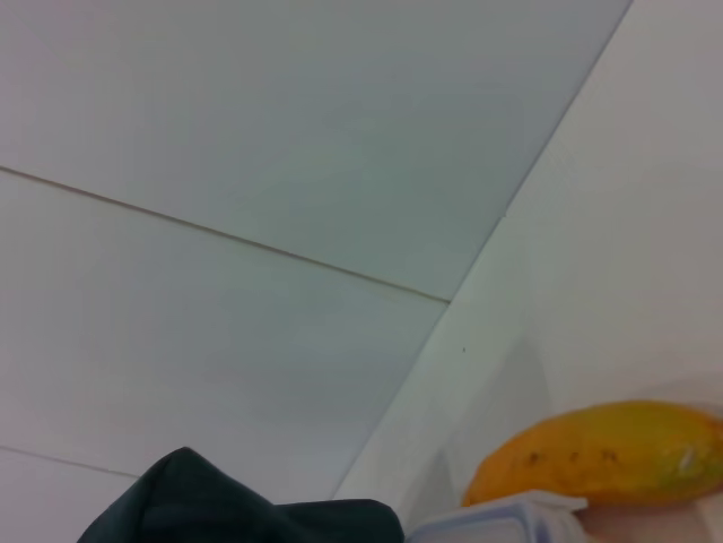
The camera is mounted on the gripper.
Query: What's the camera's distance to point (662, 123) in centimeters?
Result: Close to 33.2 cm.
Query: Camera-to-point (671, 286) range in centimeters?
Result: 28.3 cm from the camera.
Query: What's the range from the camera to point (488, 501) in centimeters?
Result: It's about 29.8 cm away.
